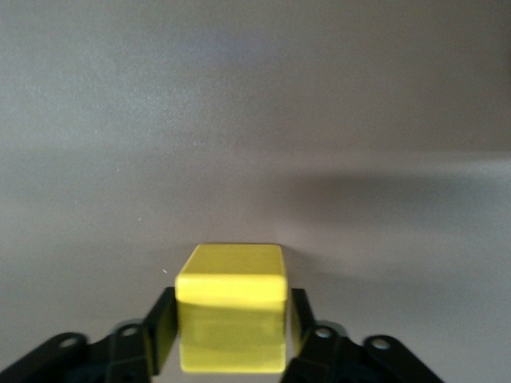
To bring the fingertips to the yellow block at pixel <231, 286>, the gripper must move 0 cm to the left, 2 cm up and 3 cm back.
